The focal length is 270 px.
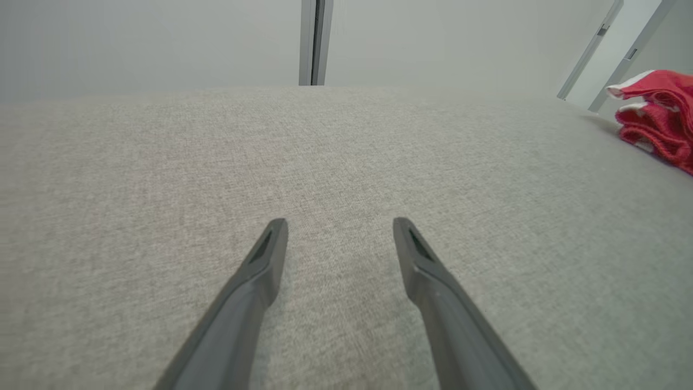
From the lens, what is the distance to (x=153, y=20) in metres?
0.409

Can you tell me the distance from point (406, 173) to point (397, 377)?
11.9cm

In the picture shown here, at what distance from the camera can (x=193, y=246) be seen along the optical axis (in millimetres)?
110

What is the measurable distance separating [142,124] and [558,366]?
26.6 centimetres

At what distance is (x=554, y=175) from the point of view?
0.685ft

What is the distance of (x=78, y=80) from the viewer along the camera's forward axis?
41.2 centimetres

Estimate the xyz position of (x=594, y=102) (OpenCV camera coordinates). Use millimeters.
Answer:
(869, -369, 884)

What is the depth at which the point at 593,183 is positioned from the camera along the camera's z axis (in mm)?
213

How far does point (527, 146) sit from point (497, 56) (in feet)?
2.260

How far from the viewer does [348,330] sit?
0.095 m

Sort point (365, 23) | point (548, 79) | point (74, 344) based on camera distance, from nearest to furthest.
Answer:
point (74, 344) → point (365, 23) → point (548, 79)

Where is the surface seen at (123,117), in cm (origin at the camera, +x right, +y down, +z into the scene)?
(-16.1, -6.5, 18.5)

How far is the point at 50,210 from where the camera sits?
113 mm

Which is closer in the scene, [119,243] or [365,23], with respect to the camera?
[119,243]

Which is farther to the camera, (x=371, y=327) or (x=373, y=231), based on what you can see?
(x=373, y=231)

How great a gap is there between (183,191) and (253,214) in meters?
0.040

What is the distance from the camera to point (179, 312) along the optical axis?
0.090 m
